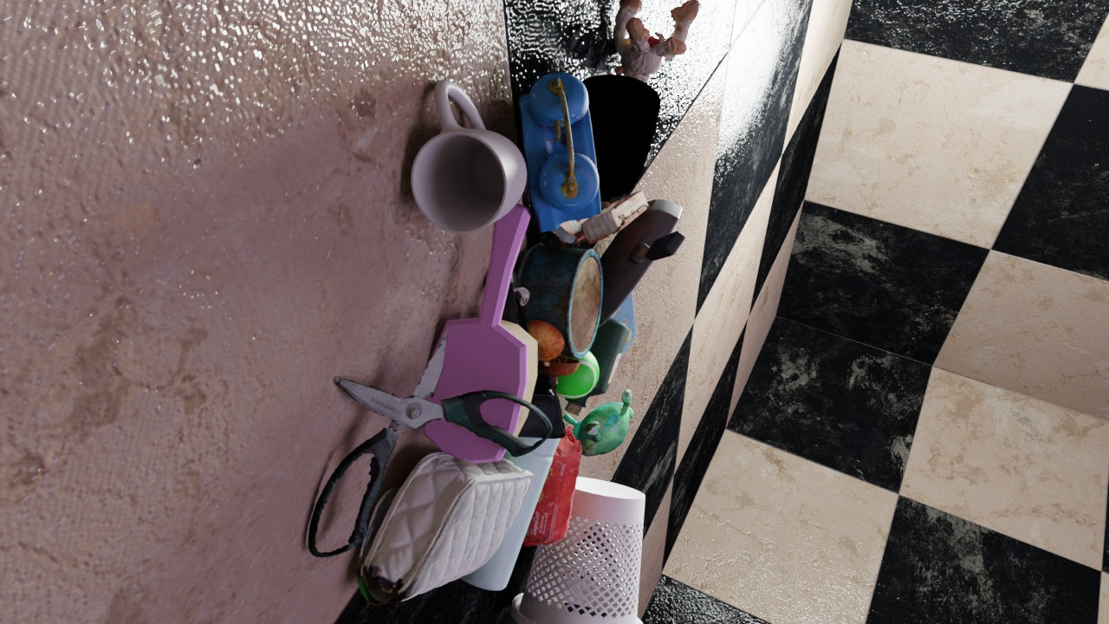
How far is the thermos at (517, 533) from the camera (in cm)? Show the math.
Opposite edges: (548, 438), (492, 590)
Physical size parallel to the image plane ≈ 18.5 cm
Size in the image = √((548 − 492)² + (590 − 438)²) = 162 px
Focal length ≈ 800 px
Distance = focal length × physical size ÷ size in the image = 800 × 18.5 ÷ 162 = 91.4 cm
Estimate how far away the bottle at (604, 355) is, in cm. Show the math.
Opposite edges: (620, 321), (578, 414)
Physical size parallel to the image plane ≈ 13.2 cm
Size in the image = √((620 − 578)² + (414 − 321)²) = 102 px
Distance = focal length × physical size ÷ size in the image = 800 × 13.2 ÷ 102 = 103.5 cm
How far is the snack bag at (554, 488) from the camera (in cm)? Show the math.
Opposite edges: (571, 426), (530, 546)
Physical size parallel to the image plane ≈ 16.1 cm
Size in the image = √((571 − 530)² + (546 − 426)²) = 127 px
Distance = focal length × physical size ÷ size in the image = 800 × 16.1 ÷ 127 = 101.4 cm
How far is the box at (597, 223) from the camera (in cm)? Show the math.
Opposite edges: (560, 241), (648, 203)
Physical size parallel to the image plane ≈ 10.1 cm
Size in the image = √((648 − 560)² + (241 − 203)²) = 96 px
Distance = focal length × physical size ÷ size in the image = 800 × 10.1 ÷ 96 = 84.2 cm
